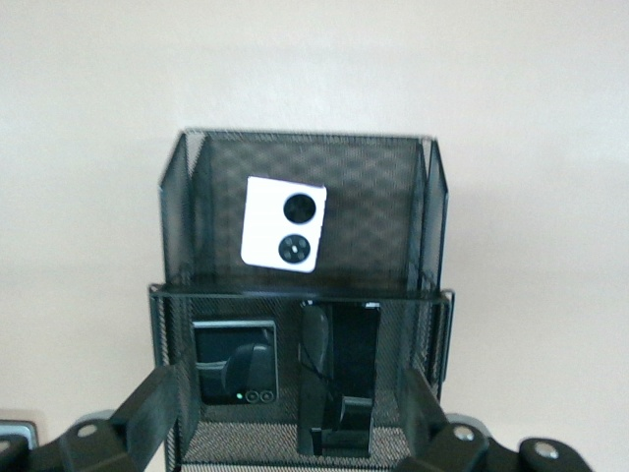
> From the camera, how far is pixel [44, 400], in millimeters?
502 mm
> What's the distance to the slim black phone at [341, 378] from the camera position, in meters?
0.354 m
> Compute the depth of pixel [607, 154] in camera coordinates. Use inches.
17.0 in
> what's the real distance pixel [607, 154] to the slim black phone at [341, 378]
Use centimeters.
39.3 cm
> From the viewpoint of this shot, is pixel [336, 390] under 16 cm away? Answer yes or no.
no
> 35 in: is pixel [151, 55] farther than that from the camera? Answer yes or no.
no
